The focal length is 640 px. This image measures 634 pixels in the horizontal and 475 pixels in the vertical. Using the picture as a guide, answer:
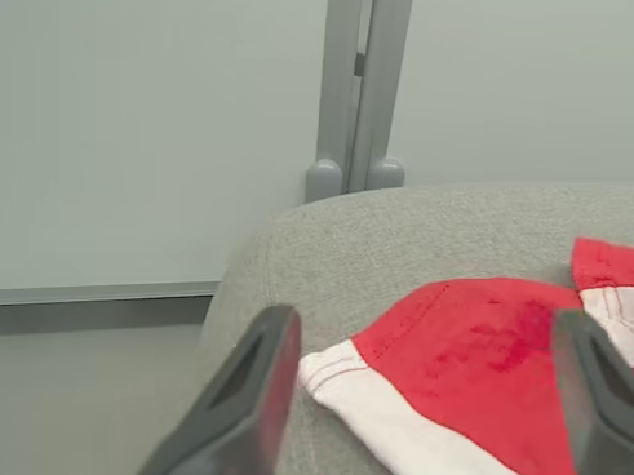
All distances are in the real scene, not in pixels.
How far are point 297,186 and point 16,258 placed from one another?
32.2 centimetres

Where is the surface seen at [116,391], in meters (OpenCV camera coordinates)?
(-0.229, 0.179, 0.750)

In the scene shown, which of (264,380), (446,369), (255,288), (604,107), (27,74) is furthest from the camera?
(604,107)

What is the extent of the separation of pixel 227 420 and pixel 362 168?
0.68m

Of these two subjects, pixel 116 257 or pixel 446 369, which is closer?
pixel 446 369

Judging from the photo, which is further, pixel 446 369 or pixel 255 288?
pixel 255 288

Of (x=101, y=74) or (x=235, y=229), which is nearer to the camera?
(x=101, y=74)

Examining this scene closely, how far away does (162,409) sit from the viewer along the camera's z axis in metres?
0.72

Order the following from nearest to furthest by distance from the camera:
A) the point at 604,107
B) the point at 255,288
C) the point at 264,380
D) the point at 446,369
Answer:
1. the point at 264,380
2. the point at 446,369
3. the point at 255,288
4. the point at 604,107

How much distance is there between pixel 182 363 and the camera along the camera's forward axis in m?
0.80

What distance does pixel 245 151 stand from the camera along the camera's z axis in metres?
0.72

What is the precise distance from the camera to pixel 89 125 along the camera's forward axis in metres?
0.68

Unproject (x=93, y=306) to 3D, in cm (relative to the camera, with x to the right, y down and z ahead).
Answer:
(-29.3, 9.3, 88.1)

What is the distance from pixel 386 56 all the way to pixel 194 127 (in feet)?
0.70

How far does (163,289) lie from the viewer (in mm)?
804

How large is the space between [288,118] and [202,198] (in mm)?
134

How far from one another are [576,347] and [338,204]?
0.34m

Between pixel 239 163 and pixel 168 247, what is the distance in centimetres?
13.5

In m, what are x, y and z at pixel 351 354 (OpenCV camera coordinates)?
(0.016, 0.052, 0.280)

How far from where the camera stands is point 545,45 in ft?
2.31

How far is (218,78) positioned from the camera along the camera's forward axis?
0.68 meters

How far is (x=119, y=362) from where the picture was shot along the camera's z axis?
2.599ft

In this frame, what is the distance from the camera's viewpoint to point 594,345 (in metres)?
0.09
